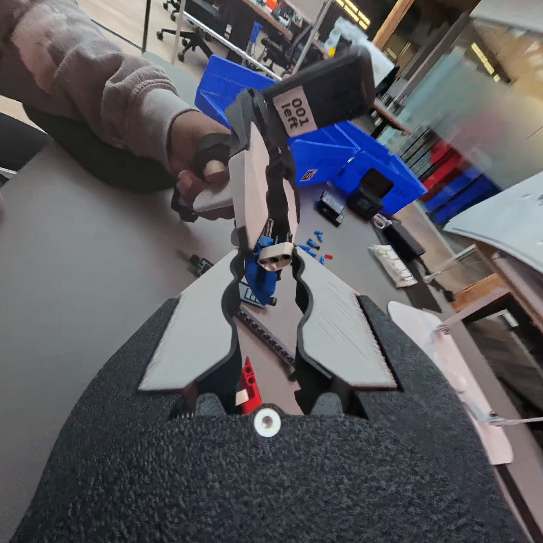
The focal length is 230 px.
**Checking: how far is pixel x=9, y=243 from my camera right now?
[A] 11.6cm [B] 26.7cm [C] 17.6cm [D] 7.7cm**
C

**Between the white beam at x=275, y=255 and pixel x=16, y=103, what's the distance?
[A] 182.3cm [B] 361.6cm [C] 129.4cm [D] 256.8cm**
A

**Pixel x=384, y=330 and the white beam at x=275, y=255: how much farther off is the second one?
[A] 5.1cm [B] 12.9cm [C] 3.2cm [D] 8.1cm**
A

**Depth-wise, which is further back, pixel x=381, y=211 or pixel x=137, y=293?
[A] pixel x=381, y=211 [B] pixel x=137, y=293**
A

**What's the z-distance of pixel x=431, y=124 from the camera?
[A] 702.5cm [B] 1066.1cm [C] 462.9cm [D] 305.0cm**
C

